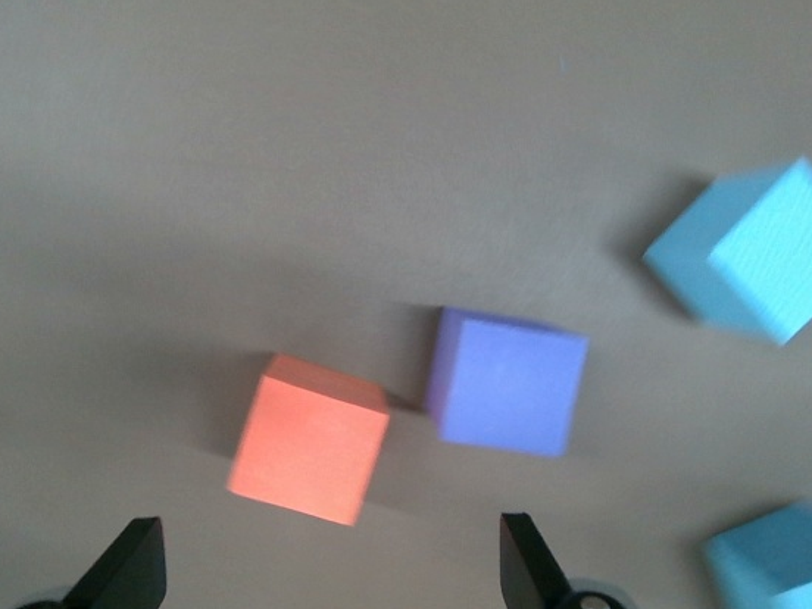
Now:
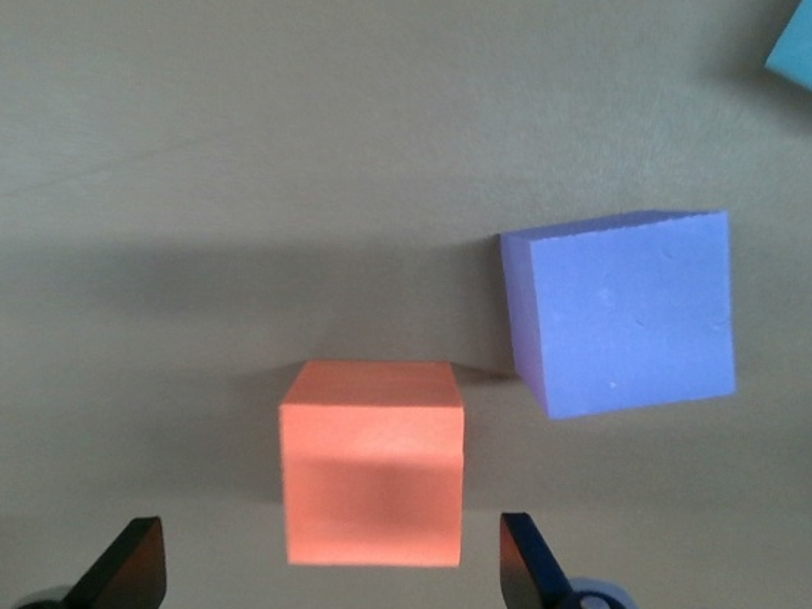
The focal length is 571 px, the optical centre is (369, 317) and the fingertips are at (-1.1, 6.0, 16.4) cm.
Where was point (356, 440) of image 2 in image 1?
[308, 416]
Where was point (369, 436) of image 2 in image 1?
[318, 416]
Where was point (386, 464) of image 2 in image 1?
[323, 439]
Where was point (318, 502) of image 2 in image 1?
[265, 452]
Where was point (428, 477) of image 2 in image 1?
[350, 457]
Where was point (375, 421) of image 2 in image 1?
[325, 407]
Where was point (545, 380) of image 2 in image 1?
[445, 413]
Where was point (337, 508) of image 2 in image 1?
[277, 460]
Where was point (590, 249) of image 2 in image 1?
[499, 337]
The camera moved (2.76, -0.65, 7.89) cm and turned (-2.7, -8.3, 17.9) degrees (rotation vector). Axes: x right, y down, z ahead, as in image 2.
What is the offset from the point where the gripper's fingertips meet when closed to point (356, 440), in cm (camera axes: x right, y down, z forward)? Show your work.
Same point in image 1: (308, 416)
Lens distortion: small
Without the rotation = (308, 416) rotated by (2.7, 8.3, -17.9) degrees = (419, 390)
Disparity in x = 419 - 356 = 63 px
Pixels from centre = 419 - 369 = 50 px
Depth = (focal length · move right - pixels from centre · move ahead) / disparity = (571 · 2.76 - 50 · 7.89) / 63 = (1575.96 - 394.5) / 63 = 1181.46 / 63 = 18.8 cm
Right of the camera = (x - centre x) · depth / focal length = (356 - 369) · 18.8 / 571 = -0.4 cm
Down from the camera = (y - centre y) · depth / focal length = (440 - 317) · 18.8 / 571 = 4.0 cm
From the fingertips = (right, down, depth) - fingertips = (-0.4, 4.0, 18.8) - (-1.1, 6.0, 16.4) = (0.7, -2.0, 2.4) cm
Would the fingertips close on that exact spot? no
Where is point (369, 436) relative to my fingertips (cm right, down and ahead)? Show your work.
Same point in image 1: (318, 416)
Lens distortion: small
Without the rotation = (318, 416) rotated by (2.7, 8.3, -17.9) degrees = (428, 387)
Disparity in x = 428 - 369 = 59 px
Pixels from centre = 428 - 369 = 59 px
Depth = (focal length · move right - pixels from centre · move ahead) / disparity = (571 · 2.76 - 59 · 7.89) / 59 = (1575.96 - 465.51) / 59 = 1110.45 / 59 = 18.8 cm
Right of the camera = (x - centre x) · depth / focal length = (369 - 369) · 18.8 / 571 = 0.0 cm
Down from the camera = (y - centre y) · depth / focal length = (436 - 317) · 18.8 / 571 = 3.9 cm
From the fingertips = (right, down, depth) - fingertips = (0.0, 3.9, 18.8) - (-1.1, 6.0, 16.4) = (1.1, -2.1, 2.4) cm
Would the fingertips close on that exact spot? no
